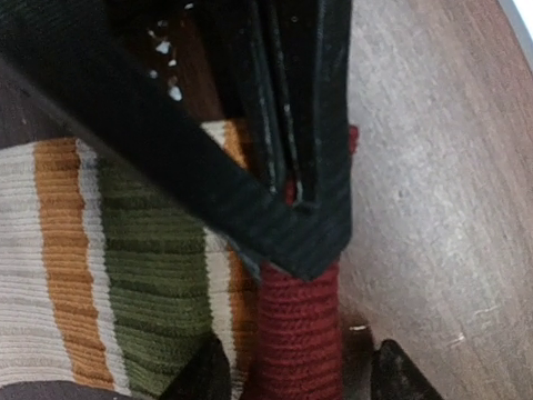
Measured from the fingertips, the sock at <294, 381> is 0.018 m away.
